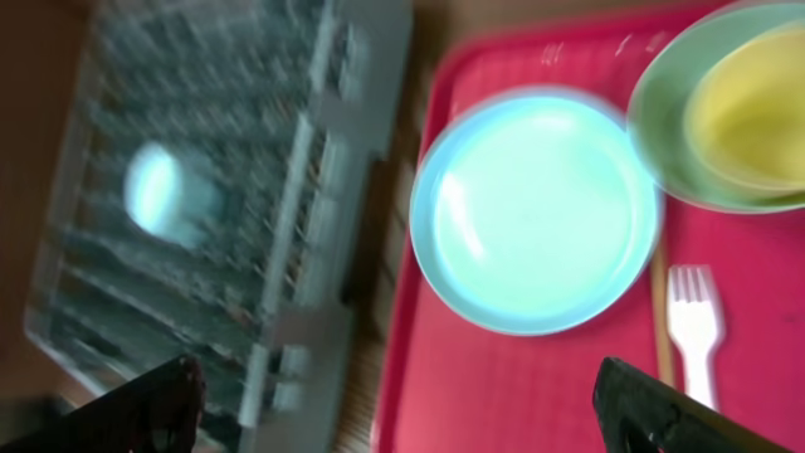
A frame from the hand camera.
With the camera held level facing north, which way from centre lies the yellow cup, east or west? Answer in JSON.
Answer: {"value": "east"}
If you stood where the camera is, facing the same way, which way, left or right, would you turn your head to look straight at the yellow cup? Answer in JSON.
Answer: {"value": "right"}
